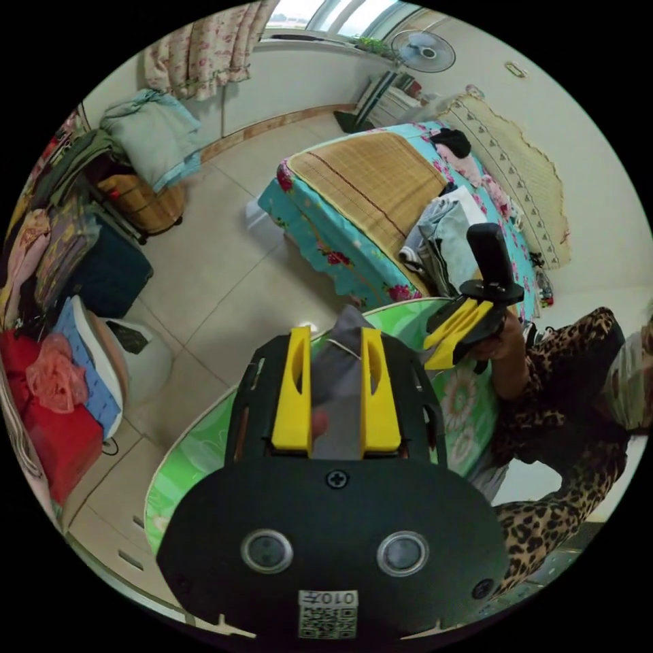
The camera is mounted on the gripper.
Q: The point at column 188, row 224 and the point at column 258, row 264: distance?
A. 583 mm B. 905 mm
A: A
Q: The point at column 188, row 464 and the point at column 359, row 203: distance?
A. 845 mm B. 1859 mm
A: A
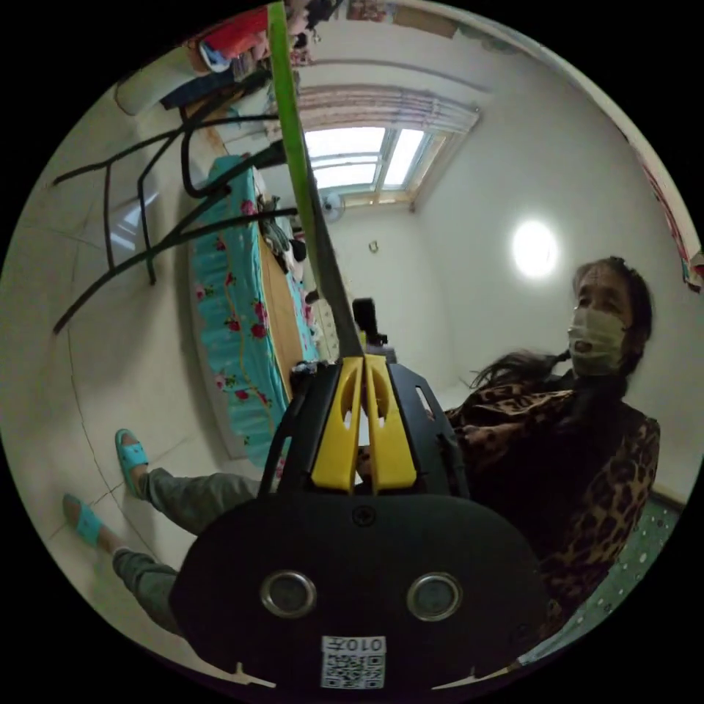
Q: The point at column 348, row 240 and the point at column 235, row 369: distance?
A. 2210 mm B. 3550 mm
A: B
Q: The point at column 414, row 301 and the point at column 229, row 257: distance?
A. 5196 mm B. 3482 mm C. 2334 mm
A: B
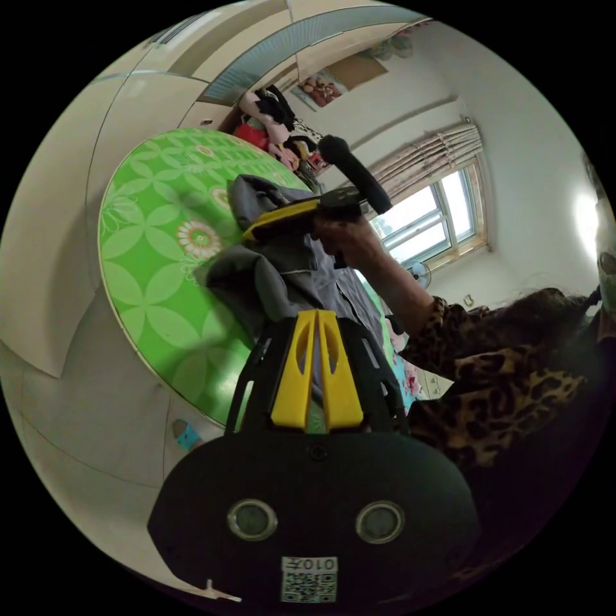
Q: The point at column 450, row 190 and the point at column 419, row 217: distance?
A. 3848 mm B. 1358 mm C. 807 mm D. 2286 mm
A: C
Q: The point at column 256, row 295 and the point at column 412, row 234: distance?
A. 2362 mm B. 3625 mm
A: B
